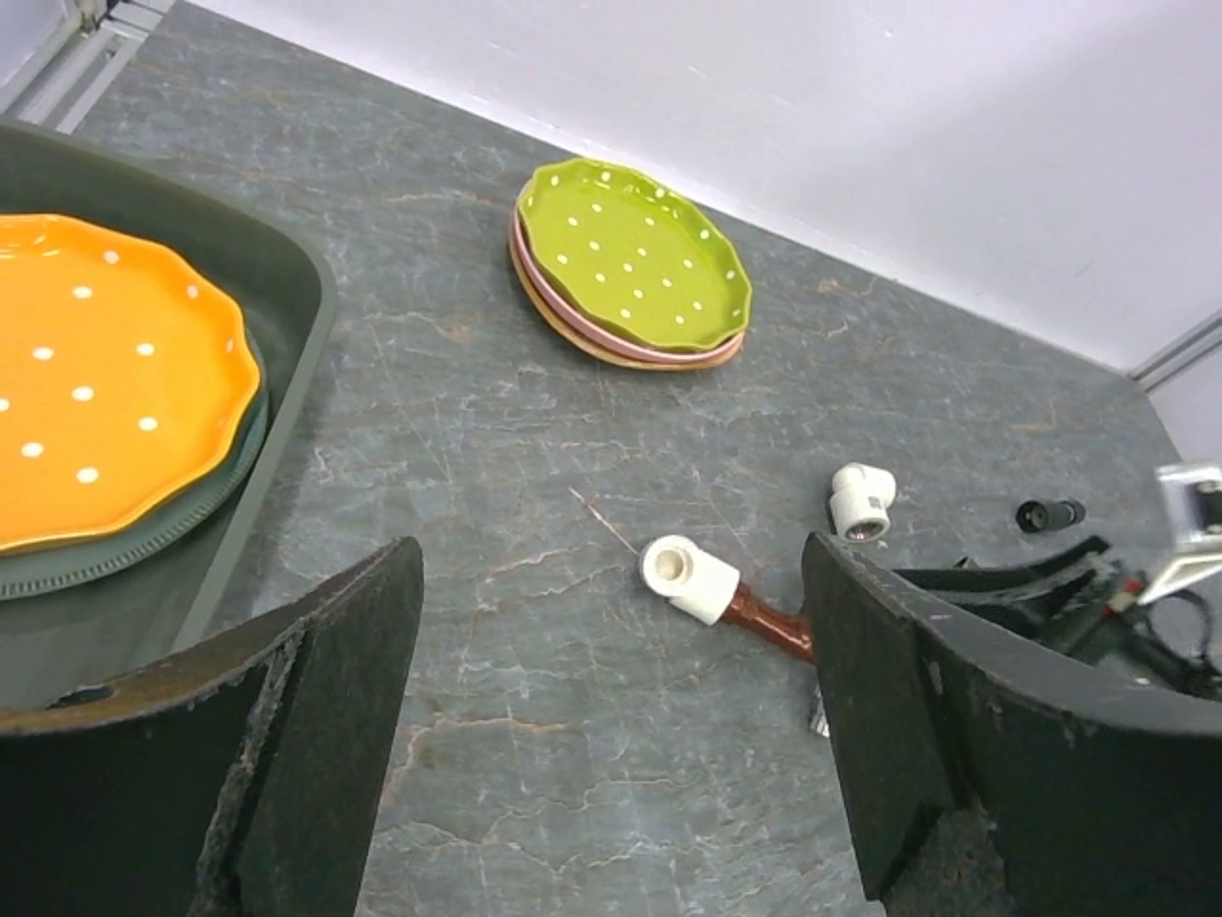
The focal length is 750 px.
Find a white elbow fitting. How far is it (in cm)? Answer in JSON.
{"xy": [684, 574], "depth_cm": 44.7}
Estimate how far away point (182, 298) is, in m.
0.395
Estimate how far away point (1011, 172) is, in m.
0.737
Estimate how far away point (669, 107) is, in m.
0.681
